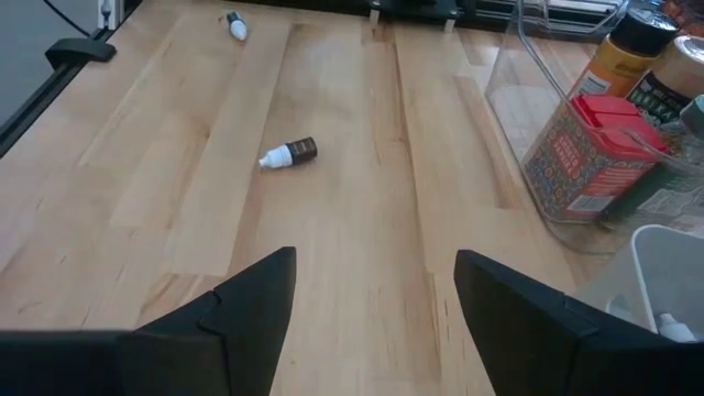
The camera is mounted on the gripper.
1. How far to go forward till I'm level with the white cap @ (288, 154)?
19.5 centimetres
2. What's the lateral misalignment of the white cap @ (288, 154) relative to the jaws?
6.1 centimetres left
